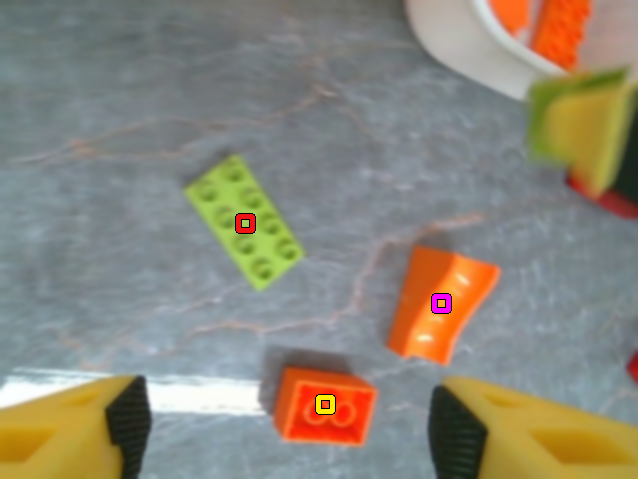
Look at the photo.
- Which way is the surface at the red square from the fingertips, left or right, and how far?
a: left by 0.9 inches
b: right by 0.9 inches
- a: left by 0.9 inches
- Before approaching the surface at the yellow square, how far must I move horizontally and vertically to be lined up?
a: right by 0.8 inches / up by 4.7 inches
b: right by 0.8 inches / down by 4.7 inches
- b: right by 0.8 inches / down by 4.7 inches
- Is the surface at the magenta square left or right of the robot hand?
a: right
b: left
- a: right
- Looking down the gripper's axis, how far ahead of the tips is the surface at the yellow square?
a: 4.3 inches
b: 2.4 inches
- a: 4.3 inches
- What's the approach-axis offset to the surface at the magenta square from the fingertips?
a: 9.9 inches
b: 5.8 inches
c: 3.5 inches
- b: 5.8 inches
